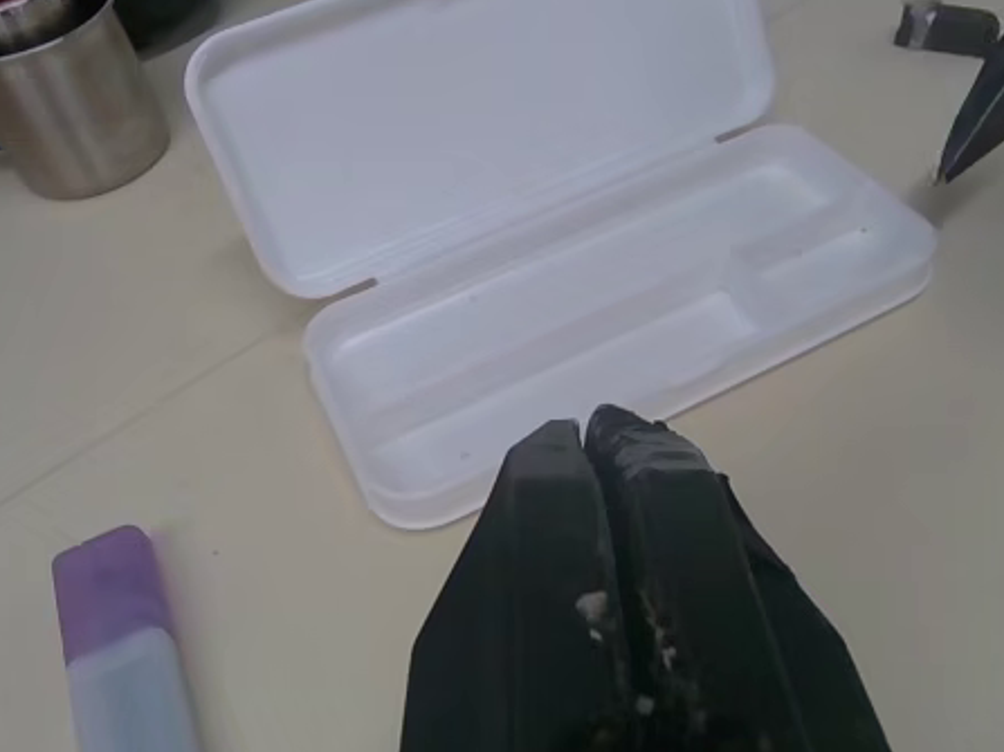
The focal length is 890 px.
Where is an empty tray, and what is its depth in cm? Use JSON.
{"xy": [627, 333], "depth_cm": 30.1}
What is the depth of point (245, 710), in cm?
23.8
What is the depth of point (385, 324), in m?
0.32
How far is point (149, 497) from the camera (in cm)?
28.8
